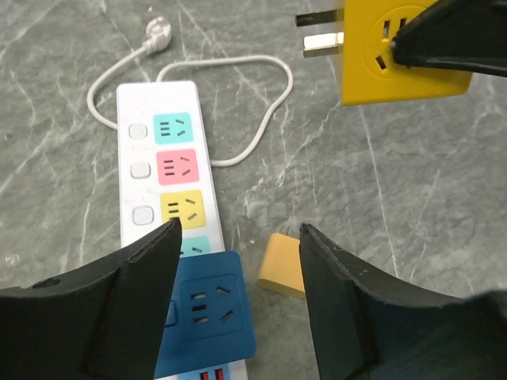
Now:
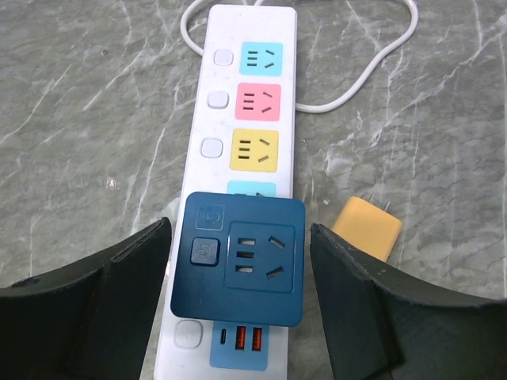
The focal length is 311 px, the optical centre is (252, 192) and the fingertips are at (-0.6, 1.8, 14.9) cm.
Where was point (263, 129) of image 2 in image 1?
[187, 190]
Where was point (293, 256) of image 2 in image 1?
[239, 298]
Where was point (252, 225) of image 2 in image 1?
[199, 281]
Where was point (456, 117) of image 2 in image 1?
[337, 152]
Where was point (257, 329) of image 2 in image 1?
[218, 370]
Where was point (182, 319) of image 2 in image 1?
out of view
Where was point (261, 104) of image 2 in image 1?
[181, 168]
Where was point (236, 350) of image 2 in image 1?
out of view
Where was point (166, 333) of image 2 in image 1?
out of view
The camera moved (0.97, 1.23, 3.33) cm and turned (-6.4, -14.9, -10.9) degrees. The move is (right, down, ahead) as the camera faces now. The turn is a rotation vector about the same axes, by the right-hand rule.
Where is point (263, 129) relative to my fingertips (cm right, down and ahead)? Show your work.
In image 1: (187, 190)
Lens distortion: small
Corrected for the turn = (187, 190) rotated by (6.4, 14.9, 10.9) degrees = (273, 151)
Shift in y = 151 − 129 = 22 px
Pixels from centre = 151 − 192 = -41 px
Depth = (focal length × move down − pixels from centre × move ahead) ÷ shift = (311 × 1.23 − (-41) × 3.33) ÷ 22 = (382.53 − (-136.53)) ÷ 22 = 519.06 ÷ 22 = 23.6 cm
Right of the camera = (x − centre x) × depth ÷ focal length = (263 − 252) × 23.6 ÷ 311 = 0.8 cm
Down from the camera = (y − centre y) × depth ÷ focal length = (129 − 192) × 23.6 ÷ 311 = -4.8 cm
Offset = (right, down, depth) − fingertips = (0.8, -4.8, 23.6) − (-0.6, 1.8, 14.9) = (1.4, -6.6, 8.7) cm
Between the fingers? no
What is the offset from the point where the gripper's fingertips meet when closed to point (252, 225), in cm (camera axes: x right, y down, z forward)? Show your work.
In image 1: (199, 281)
Lens distortion: small
Corrected for the turn = (199, 281) rotated by (6.4, 14.9, 10.9) degrees = (268, 240)
Shift in x = 268 − 252 = 16 px
Pixels from centre = 268 − 252 = 16 px
Depth = (focal length × move right − pixels from centre × move ahead) ÷ shift = (311 × 0.97 − 16 × 3.33) ÷ 16 = (301.67 − 53.28) ÷ 16 = 248.39 ÷ 16 = 15.5 cm
Right of the camera = (x − centre x) × depth ÷ focal length = (252 − 252) × 15.5 ÷ 311 = 0.0 cm
Down from the camera = (y − centre y) × depth ÷ focal length = (225 − 192) × 15.5 ÷ 311 = 1.6 cm
Offset = (right, down, depth) − fingertips = (0.0, 1.6, 15.5) − (-0.6, 1.8, 14.9) = (0.6, -0.2, 0.6) cm
Between the fingers? maybe
